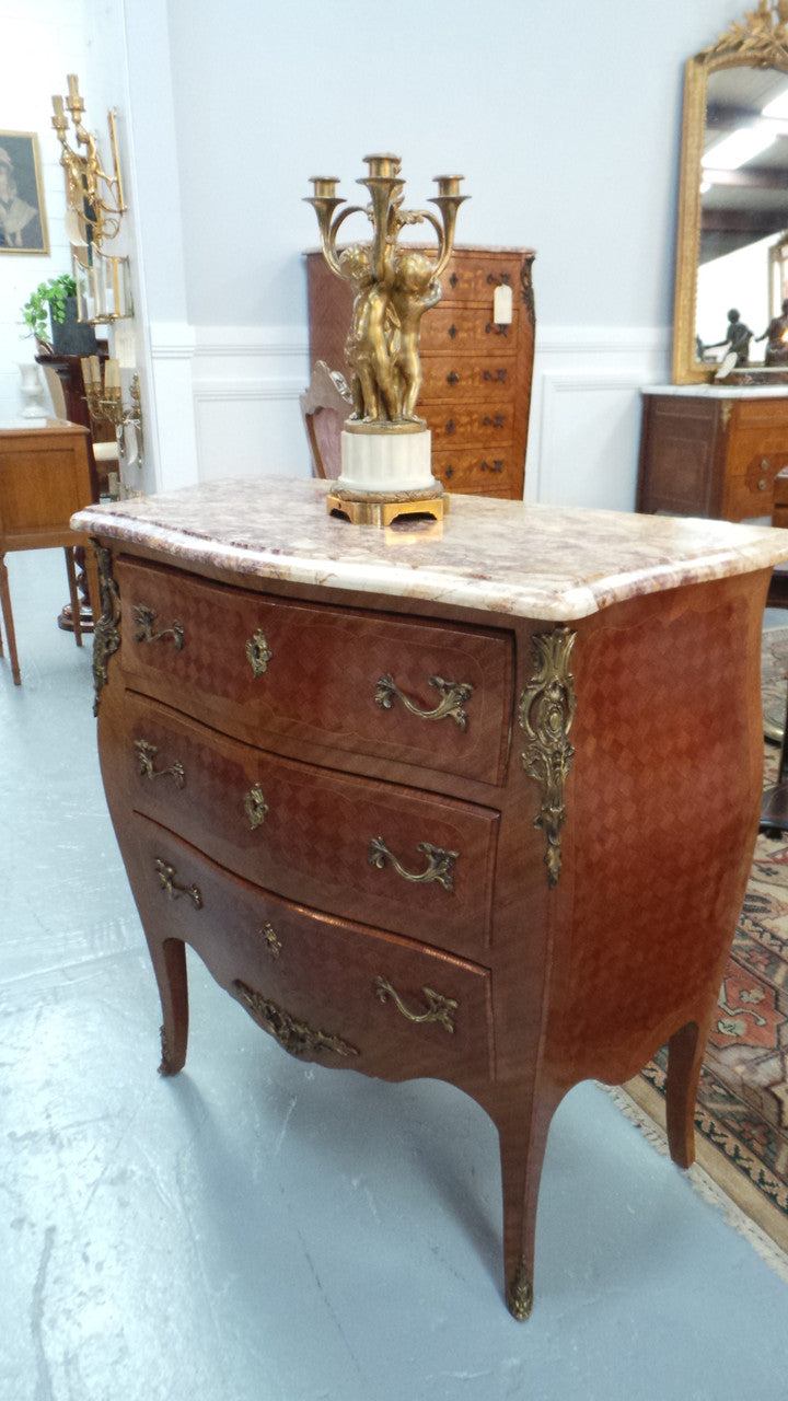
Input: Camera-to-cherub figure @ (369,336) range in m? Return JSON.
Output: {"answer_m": 1.9}
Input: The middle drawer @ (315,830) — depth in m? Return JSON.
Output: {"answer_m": 1.8}
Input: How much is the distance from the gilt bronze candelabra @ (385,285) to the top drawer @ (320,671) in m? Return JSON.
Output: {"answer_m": 0.6}
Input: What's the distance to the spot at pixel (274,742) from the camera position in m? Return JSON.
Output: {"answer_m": 1.8}
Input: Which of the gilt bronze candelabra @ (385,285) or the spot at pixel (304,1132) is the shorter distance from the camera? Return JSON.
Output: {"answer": "gilt bronze candelabra @ (385,285)"}
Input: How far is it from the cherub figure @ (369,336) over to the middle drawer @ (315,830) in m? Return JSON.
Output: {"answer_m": 0.7}
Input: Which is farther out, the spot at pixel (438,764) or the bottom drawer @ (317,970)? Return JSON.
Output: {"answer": "bottom drawer @ (317,970)"}
